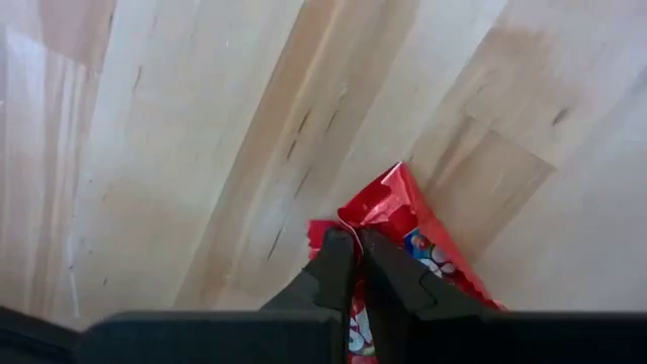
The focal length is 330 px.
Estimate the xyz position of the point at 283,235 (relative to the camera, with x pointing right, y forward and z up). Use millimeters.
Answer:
(-15, 118, -18)

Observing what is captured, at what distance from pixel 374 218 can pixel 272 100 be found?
0.156 ft

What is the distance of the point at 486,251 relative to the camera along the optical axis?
119 mm

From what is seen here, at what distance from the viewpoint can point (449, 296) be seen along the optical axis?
0.063m

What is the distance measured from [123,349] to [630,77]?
5.12 inches

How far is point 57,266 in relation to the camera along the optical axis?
0.128 m

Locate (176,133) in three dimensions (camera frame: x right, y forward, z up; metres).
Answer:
(-0.047, 0.102, 0.016)

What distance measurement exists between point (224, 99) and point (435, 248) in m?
0.079

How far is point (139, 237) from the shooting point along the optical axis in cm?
12.1

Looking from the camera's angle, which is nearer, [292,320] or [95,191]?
[292,320]

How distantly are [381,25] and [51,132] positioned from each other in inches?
4.20

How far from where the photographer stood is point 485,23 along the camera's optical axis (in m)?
0.086

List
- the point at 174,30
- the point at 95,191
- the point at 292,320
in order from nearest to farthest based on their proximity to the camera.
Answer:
the point at 292,320 → the point at 174,30 → the point at 95,191

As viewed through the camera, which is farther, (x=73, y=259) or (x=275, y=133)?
(x=73, y=259)

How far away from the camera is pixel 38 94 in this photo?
97 mm

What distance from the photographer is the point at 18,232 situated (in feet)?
0.397

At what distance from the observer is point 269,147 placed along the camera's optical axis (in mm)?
103
